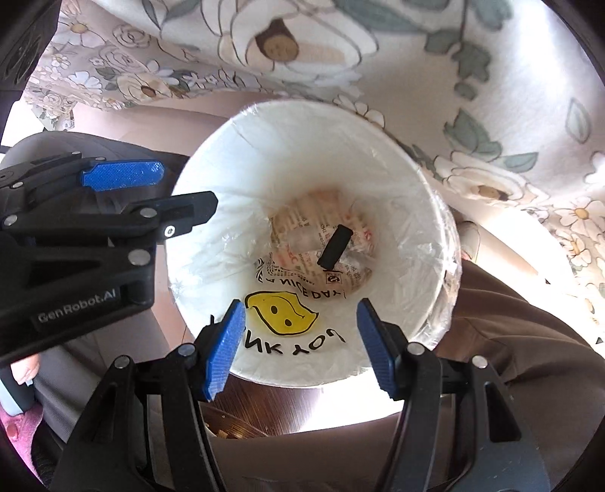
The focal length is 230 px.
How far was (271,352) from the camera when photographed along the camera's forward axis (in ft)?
0.753

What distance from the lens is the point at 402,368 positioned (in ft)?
0.229

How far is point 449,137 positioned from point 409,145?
5.2 centimetres

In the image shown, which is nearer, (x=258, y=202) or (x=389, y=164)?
(x=389, y=164)

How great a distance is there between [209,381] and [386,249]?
27.9 cm

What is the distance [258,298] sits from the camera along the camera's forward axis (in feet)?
0.996

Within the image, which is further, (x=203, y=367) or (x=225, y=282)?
(x=225, y=282)

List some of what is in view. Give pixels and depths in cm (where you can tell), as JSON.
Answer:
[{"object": "floral cloth", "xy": [435, 57]}, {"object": "clear plastic bag", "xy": [442, 273]}, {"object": "crumpled printed wrapper", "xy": [303, 223], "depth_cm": 41.1}]

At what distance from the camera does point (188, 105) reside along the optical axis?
0.433 metres

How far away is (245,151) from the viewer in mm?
225

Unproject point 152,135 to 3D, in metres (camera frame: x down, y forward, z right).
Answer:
(-0.324, 0.511, -0.426)

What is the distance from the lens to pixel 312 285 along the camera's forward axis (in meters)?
0.393

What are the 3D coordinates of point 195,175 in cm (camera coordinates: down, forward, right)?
(-7.0, 20.1, -10.1)

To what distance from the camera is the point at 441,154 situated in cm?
11.3

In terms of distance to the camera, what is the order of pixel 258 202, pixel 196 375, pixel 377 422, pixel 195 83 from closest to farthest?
pixel 196 375 → pixel 377 422 → pixel 195 83 → pixel 258 202

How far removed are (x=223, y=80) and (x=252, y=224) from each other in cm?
19.5

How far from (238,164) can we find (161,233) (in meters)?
0.179

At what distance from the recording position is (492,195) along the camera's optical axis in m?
0.116
